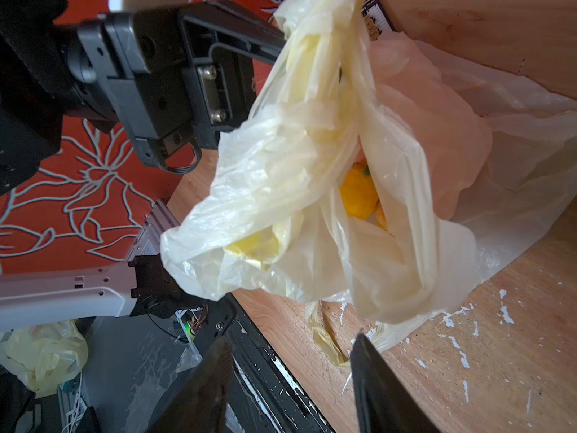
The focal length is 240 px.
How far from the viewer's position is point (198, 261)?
128 mm

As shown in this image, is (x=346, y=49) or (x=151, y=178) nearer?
(x=346, y=49)

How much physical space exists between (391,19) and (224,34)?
45.4 cm

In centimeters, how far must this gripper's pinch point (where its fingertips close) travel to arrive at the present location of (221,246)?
5.1

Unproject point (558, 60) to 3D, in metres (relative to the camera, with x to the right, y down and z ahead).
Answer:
(0.333, -0.179, 0.288)

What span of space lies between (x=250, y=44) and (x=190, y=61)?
0.104ft

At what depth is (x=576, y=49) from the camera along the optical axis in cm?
28.2

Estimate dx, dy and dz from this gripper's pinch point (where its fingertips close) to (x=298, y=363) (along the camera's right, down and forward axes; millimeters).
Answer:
(13, 156, 271)

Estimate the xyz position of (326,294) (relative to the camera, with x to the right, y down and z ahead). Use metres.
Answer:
(0.020, 0.039, 0.130)

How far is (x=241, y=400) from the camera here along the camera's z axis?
0.400 m

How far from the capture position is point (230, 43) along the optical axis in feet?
0.384

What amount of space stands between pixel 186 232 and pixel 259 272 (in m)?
0.041

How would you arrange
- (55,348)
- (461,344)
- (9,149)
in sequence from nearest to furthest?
1. (9,149)
2. (461,344)
3. (55,348)

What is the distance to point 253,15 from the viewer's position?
132mm

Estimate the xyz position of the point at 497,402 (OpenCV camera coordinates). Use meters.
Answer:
(0.215, 0.179, 0.250)

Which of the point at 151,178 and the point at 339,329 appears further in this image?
the point at 151,178

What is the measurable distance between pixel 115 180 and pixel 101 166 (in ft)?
0.140

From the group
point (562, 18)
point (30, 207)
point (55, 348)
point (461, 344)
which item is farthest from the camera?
point (55, 348)

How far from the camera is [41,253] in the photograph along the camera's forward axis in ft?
1.867

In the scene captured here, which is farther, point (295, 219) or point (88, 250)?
point (88, 250)

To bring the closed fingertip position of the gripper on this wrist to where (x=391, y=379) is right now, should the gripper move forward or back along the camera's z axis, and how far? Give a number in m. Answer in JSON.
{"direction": "back", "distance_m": 0.026}

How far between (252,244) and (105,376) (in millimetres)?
737

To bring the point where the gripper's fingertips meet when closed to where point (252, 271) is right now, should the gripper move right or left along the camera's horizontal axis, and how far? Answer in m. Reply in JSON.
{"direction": "left", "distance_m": 0.020}

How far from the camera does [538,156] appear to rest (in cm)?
27.6

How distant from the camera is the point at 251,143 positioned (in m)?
0.099

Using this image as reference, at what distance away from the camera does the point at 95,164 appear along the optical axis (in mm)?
551

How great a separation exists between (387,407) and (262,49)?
141 millimetres
